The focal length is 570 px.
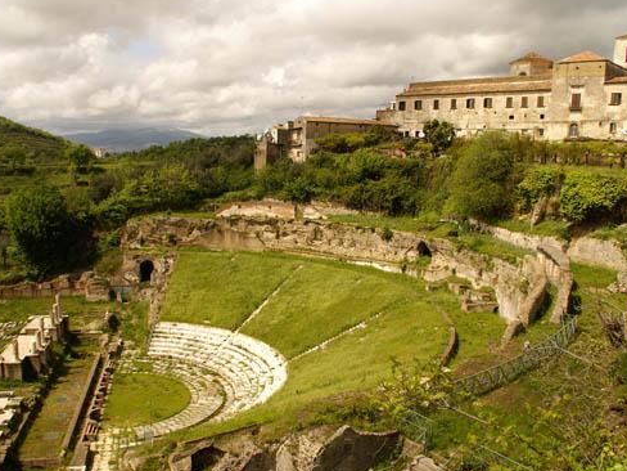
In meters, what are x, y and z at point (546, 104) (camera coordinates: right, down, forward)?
(19.04, -10.66, 47.48)

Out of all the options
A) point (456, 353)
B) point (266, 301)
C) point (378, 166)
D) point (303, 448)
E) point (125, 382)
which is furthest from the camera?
point (378, 166)

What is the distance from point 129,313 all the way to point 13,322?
732 cm

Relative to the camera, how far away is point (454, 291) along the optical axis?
3195cm

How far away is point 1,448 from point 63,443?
6.93ft

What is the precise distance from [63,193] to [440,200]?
1531 inches

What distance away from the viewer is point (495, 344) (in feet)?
75.2

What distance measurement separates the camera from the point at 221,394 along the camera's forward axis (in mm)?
26729

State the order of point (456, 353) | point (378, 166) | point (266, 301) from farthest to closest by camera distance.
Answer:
point (378, 166), point (266, 301), point (456, 353)

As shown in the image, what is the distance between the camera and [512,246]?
111 ft

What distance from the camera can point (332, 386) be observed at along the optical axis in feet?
70.7

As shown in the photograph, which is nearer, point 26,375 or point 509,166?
point 26,375

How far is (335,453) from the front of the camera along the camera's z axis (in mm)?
13176

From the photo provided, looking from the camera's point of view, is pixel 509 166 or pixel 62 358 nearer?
pixel 62 358

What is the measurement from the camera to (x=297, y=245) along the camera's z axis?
4351 centimetres

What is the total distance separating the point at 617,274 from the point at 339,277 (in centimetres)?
1537

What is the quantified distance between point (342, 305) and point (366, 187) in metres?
15.5

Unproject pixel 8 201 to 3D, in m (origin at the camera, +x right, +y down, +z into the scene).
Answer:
(-26.43, -2.95, 48.04)

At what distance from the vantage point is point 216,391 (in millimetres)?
27013

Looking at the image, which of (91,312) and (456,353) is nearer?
(456,353)

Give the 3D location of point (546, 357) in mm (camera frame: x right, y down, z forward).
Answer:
(7454, 3891, 18488)

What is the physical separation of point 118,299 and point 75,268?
860cm

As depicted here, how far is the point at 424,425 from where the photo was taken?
1437 cm
